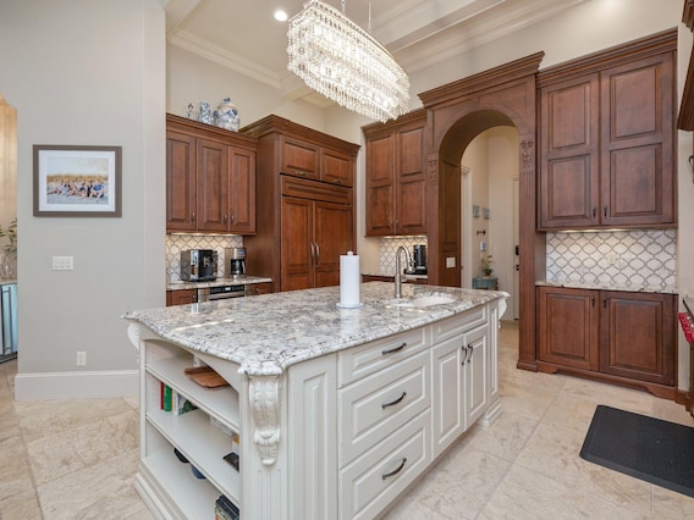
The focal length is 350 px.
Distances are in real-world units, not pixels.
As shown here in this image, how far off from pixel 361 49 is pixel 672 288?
3.18 m

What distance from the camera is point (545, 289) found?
11.0 ft

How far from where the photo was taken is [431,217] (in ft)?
13.4

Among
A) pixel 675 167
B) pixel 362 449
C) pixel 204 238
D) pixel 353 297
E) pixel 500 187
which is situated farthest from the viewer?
pixel 500 187

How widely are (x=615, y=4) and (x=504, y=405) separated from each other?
3.59 metres

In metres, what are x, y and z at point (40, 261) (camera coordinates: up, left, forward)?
(-0.02, 2.55, 3.02)

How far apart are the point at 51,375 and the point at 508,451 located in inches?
143

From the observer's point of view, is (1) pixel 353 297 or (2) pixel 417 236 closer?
(1) pixel 353 297

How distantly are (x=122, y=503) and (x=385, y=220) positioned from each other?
149 inches

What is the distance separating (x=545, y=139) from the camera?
336 centimetres

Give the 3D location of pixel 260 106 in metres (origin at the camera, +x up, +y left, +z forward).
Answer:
(2.10, 1.17, 4.84)

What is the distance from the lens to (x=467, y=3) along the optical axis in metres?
3.15

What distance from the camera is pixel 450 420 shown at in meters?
1.93

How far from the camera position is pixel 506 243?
228 inches

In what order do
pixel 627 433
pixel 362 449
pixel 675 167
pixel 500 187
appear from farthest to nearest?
pixel 500 187 > pixel 675 167 > pixel 627 433 > pixel 362 449

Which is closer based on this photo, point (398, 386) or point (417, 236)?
point (398, 386)

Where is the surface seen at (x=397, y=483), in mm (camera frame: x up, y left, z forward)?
(-999, -229, 1549)

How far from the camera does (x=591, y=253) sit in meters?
3.43

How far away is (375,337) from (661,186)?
9.87ft

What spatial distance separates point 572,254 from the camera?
3.55 meters

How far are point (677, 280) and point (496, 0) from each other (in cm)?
287

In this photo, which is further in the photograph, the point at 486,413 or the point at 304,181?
the point at 304,181

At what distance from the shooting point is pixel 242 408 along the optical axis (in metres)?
1.11
